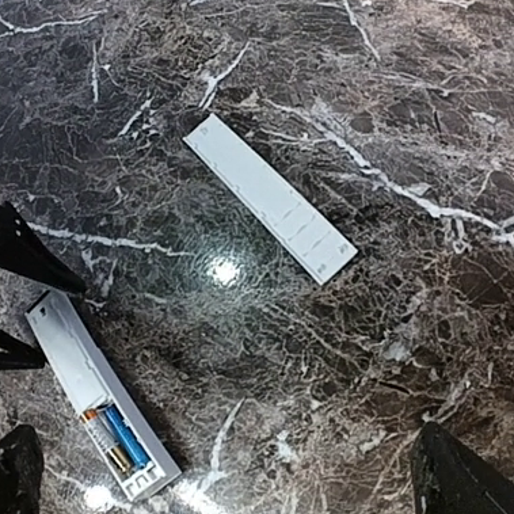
Is the blue battery less than 10 cm away from the gripper tips or not? (Y/N)
N
